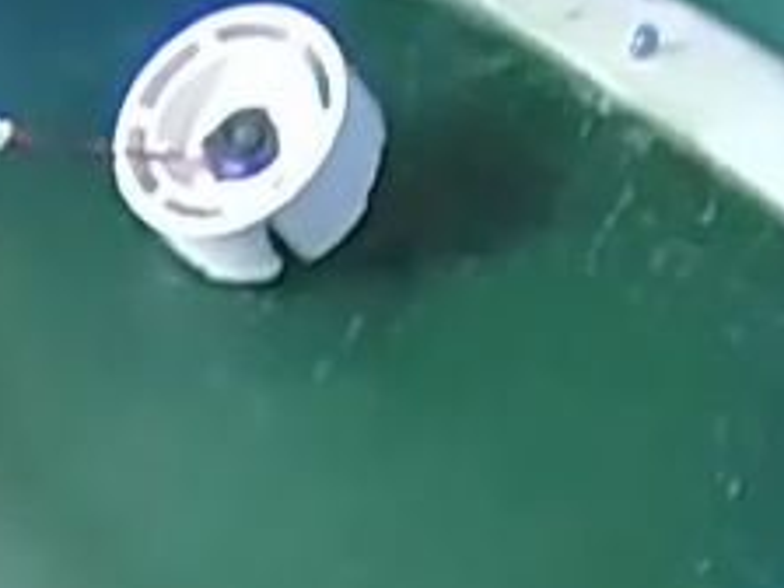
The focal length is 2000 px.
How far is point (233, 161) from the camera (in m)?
0.43
